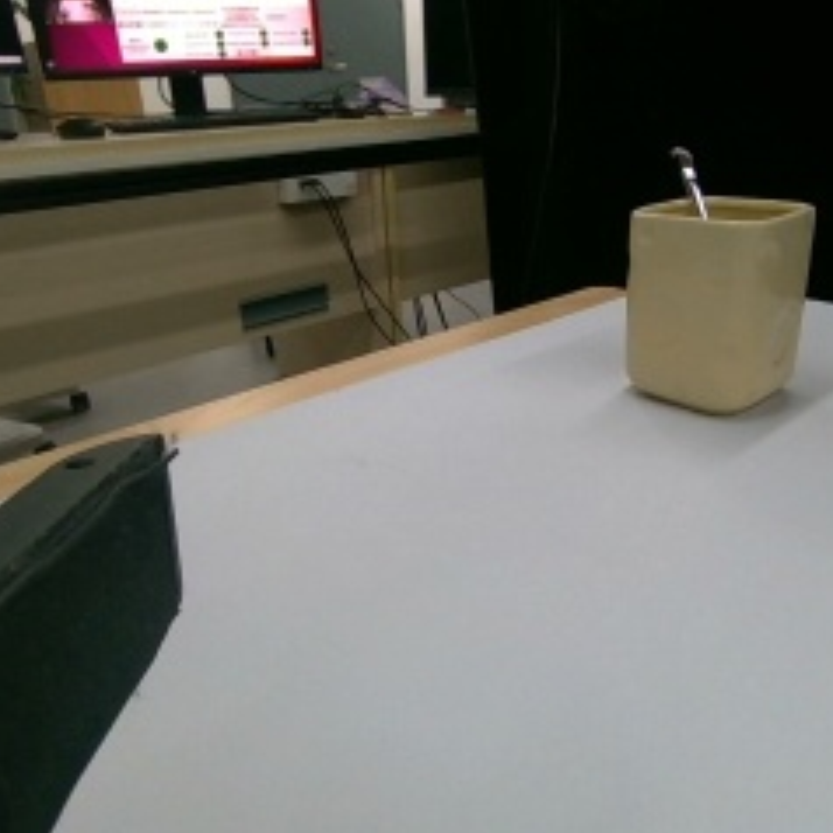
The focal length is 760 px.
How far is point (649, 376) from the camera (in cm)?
44.7
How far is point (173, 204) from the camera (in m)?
1.41
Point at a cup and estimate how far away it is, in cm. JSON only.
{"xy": [719, 267], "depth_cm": 39.6}
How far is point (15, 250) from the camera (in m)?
1.27
